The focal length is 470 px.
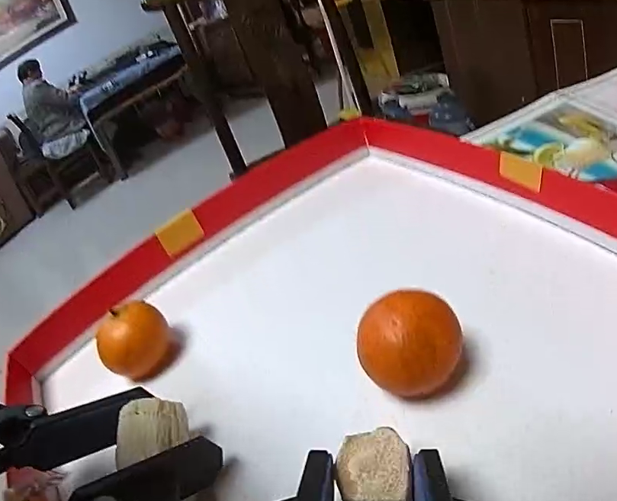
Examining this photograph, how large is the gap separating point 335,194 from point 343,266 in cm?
7.2

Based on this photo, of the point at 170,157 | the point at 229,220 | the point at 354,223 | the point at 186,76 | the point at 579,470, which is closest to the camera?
the point at 579,470

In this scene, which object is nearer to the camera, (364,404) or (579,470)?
(579,470)

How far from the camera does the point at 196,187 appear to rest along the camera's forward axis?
264.8 cm

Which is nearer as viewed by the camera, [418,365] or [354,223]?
[418,365]

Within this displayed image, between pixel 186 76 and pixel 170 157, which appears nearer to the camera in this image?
pixel 170 157

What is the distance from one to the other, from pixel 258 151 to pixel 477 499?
9.033ft

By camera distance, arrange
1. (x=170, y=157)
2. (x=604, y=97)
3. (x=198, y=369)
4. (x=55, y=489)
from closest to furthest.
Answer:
(x=55, y=489), (x=198, y=369), (x=604, y=97), (x=170, y=157)

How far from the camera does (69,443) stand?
0.14 m

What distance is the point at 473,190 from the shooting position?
238 millimetres

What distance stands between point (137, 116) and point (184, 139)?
1.783ft

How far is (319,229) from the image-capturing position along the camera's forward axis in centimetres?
25.2

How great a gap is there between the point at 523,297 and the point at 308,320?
8.9 cm

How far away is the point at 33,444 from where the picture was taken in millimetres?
127

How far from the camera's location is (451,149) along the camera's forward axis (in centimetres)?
24.1

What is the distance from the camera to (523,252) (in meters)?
0.19

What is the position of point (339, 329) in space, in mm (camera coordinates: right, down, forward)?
(12, 31, 186)

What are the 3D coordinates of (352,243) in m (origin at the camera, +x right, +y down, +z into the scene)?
(0.022, -0.003, 0.231)

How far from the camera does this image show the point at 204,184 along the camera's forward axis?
104.55 inches

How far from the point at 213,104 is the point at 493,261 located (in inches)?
40.11

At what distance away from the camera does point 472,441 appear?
12.7cm

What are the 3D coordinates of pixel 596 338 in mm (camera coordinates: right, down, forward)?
(102, 28, 143)

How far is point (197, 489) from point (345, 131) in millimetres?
231
